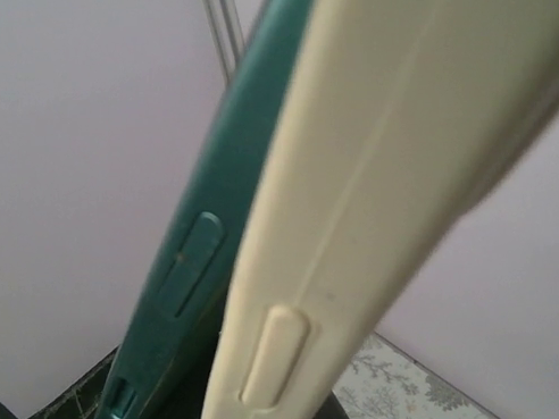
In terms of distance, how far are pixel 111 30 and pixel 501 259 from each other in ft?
1.636

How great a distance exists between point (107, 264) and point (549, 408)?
21.64 inches

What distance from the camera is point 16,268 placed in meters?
0.605

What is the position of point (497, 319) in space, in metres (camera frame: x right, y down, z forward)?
(0.207, 0.105, 0.465)

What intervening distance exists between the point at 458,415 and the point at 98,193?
0.514 meters

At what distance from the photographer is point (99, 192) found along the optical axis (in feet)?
2.086

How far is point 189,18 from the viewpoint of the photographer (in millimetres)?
635

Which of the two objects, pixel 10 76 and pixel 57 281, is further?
pixel 57 281

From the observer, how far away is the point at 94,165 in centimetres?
62.2

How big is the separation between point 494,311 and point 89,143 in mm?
502

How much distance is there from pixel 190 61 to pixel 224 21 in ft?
0.224

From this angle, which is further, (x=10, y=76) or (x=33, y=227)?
(x=33, y=227)

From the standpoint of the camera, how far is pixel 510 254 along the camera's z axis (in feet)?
1.374

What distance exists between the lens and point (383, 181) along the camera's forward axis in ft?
0.116

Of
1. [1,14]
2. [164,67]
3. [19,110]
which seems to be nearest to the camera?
[1,14]

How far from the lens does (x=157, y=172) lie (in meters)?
0.670

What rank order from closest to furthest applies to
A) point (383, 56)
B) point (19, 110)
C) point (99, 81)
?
1. point (383, 56)
2. point (19, 110)
3. point (99, 81)

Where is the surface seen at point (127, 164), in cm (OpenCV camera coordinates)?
(-20.2, -6.0, 64.5)

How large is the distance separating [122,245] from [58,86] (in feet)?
0.734

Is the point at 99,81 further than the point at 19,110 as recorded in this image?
Yes

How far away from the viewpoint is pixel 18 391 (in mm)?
651

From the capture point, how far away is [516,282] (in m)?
0.425

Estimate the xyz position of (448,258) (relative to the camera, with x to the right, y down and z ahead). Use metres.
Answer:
(0.168, 0.049, 0.489)
